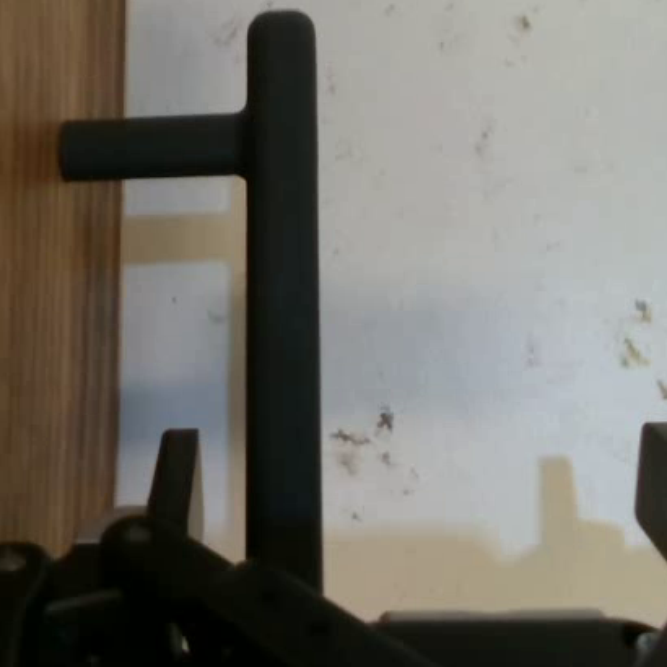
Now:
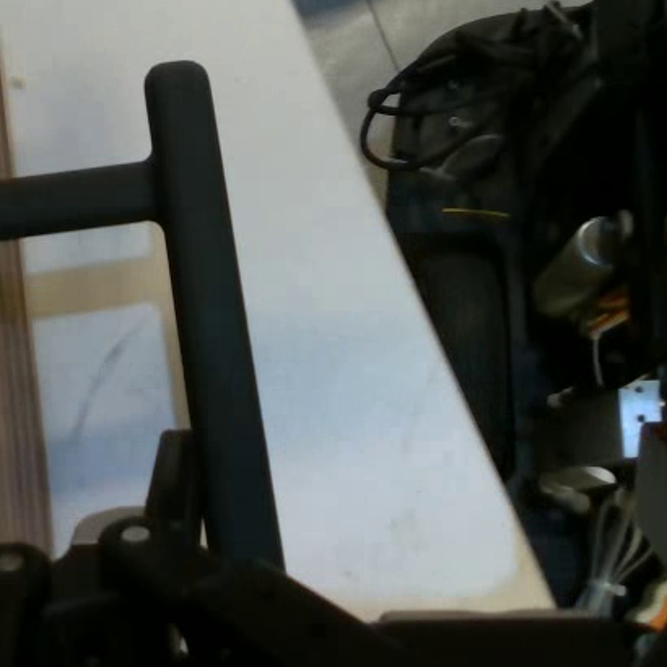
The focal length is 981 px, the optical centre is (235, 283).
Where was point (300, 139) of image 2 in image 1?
out of view
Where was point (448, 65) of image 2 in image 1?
out of view
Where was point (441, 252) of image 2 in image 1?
out of view
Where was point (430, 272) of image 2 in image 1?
out of view
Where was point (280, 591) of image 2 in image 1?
on the gripper
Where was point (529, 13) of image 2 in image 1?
out of view
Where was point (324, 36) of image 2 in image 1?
out of view
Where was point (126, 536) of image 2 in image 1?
on the gripper
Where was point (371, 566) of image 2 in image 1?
out of view
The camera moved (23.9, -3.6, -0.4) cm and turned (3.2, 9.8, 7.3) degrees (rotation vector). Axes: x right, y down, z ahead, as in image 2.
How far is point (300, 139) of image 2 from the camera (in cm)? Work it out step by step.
In image 1: out of view, so can't triangulate
Depth ≈ 28.3 cm
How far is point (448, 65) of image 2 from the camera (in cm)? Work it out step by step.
In image 1: out of view, so can't triangulate
Depth ≈ 72.3 cm
